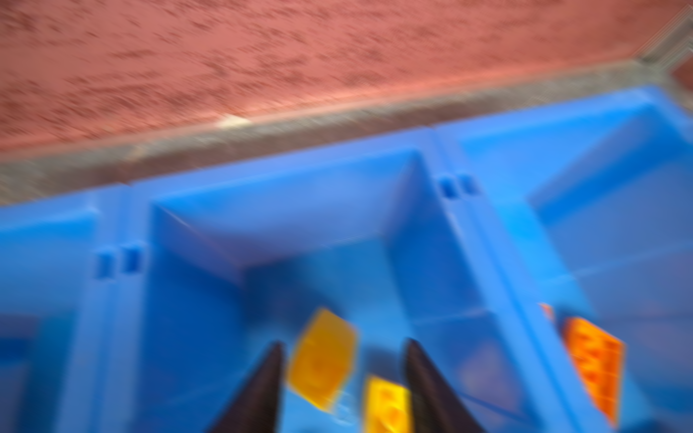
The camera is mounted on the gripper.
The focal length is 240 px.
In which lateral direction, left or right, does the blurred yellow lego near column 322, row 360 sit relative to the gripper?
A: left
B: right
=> A
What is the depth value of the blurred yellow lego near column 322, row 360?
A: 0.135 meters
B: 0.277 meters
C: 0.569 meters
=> A
